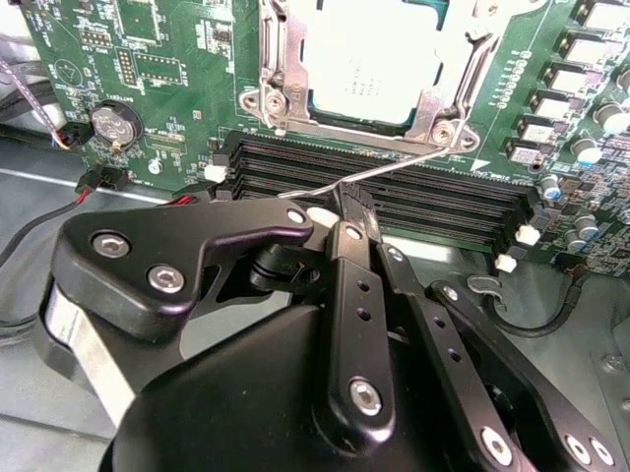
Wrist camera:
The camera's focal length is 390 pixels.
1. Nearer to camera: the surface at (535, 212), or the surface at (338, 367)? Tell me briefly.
the surface at (338, 367)
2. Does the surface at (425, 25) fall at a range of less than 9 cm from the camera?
no
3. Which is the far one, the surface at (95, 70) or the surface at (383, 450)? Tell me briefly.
It would be the surface at (95, 70).
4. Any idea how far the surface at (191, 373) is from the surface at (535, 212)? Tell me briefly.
About 15.2 cm, straight-line.
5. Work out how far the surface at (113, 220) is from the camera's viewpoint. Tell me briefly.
Looks like 7.9 cm.
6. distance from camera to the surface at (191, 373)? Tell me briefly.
Around 6.1 cm.
